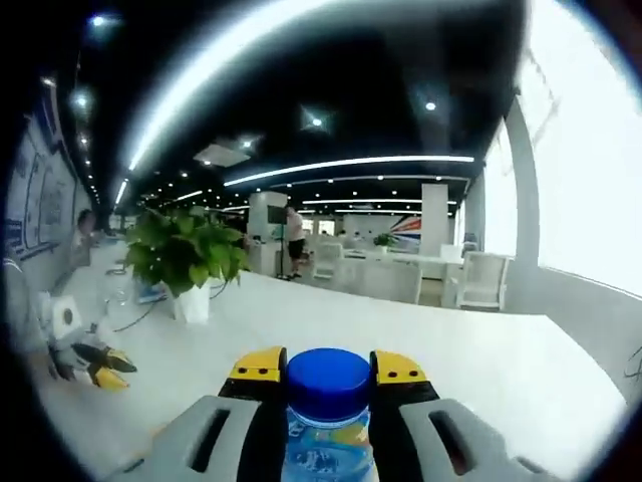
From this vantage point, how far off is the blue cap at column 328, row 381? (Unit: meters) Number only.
0.07
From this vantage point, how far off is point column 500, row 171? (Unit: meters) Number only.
2.27
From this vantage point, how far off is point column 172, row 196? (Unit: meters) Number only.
4.77
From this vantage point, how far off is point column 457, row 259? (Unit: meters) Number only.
2.72
